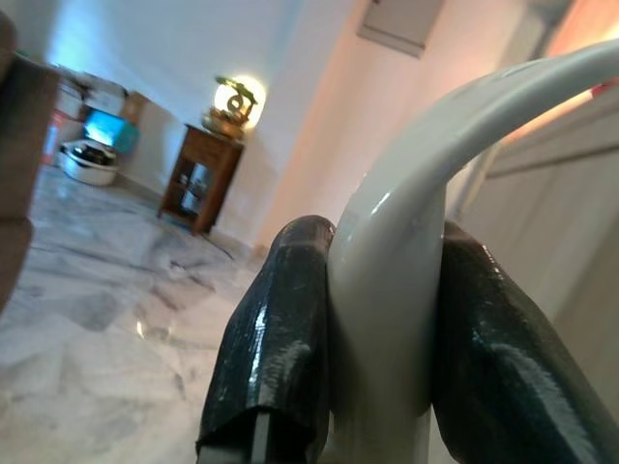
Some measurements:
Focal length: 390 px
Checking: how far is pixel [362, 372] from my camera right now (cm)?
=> Depth: 6.7 cm.
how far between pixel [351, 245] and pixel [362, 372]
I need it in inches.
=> Estimated: 0.9 in.
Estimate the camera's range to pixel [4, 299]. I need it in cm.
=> I'd estimate 97.6 cm.
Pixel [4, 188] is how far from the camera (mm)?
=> The camera is 875 mm from pixel [4, 188].
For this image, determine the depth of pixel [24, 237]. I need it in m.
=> I'd estimate 0.946 m.
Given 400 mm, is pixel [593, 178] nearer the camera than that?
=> no
